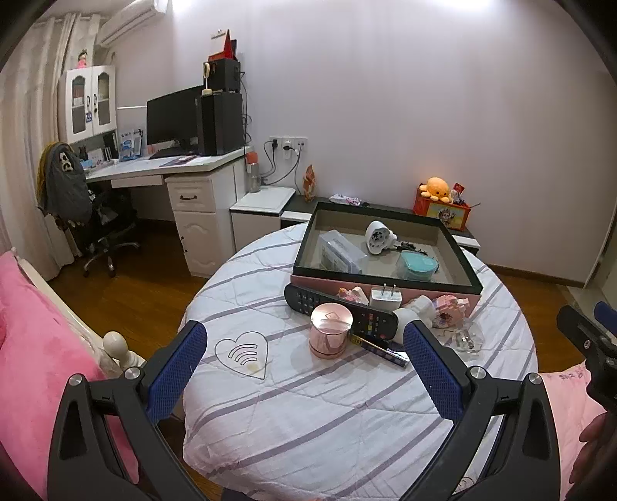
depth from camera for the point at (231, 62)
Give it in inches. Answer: 38.4
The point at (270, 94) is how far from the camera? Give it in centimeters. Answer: 122.8
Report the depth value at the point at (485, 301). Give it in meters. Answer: 0.318
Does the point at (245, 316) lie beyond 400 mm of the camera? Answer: nope
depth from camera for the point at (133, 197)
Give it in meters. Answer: 1.886
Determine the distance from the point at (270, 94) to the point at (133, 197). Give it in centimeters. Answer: 168.8
